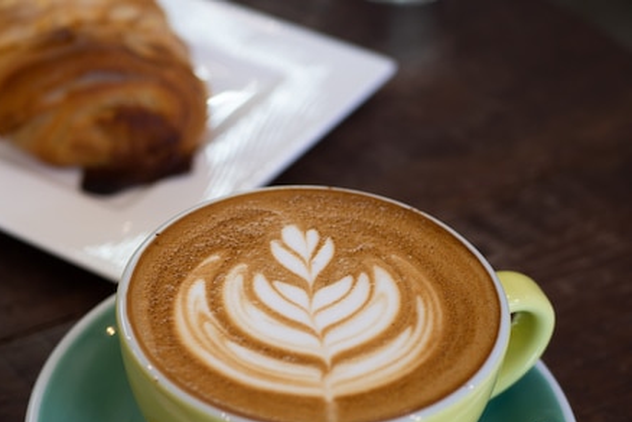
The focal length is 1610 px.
Prompt: What's the camera's distance to the cup handle? Round it.
Response: 48 cm

